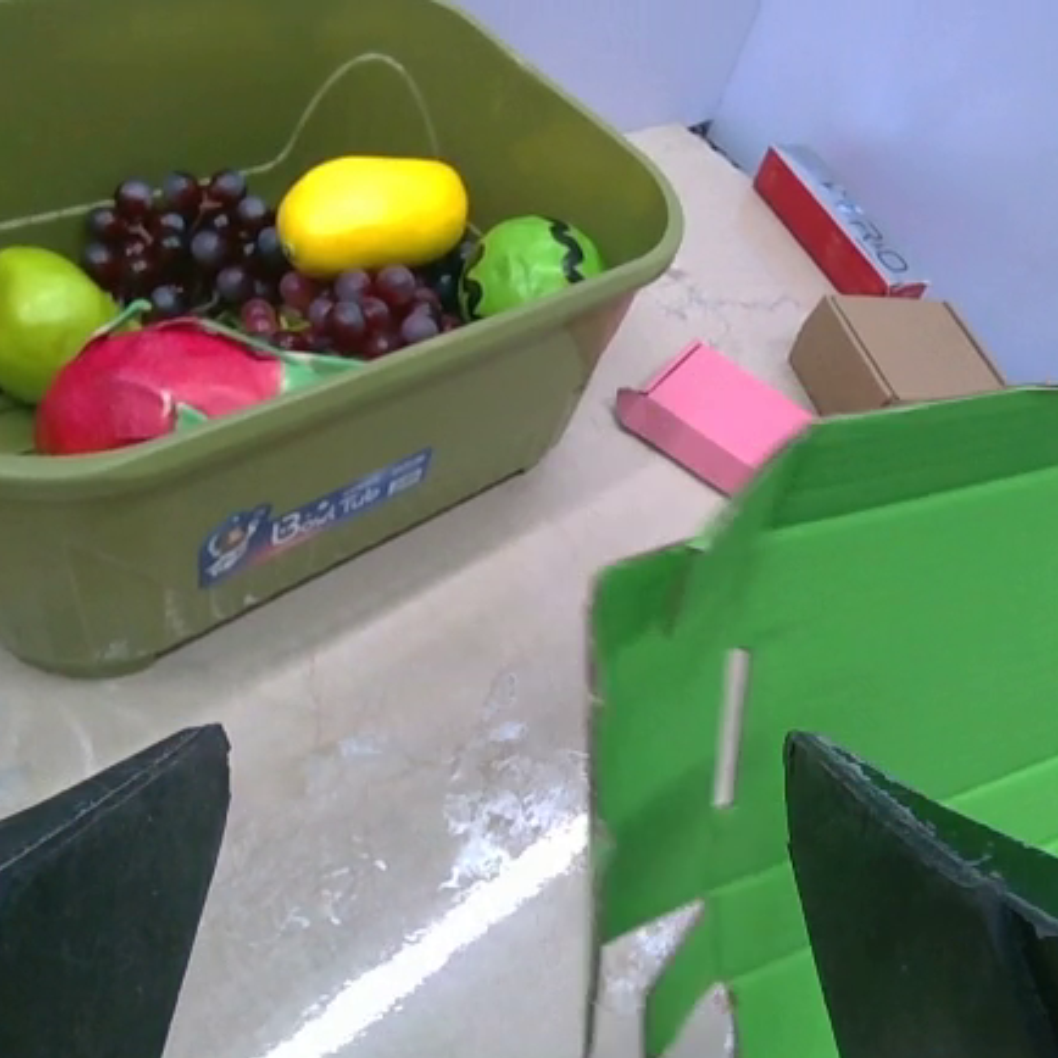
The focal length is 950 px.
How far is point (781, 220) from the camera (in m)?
0.824
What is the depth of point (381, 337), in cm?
47.7
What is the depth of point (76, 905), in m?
0.099
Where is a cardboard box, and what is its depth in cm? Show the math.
Location: (866, 352)
Opposite edges: (790, 362), (971, 335)
Size in pixels = √((971 - 790)² + (362 - 335)²) = 183 px
Actual size ≈ 12.9 cm
Depth = focal length × actual size / size in pixels = 950 × 12.9 / 183 = 67.0 cm
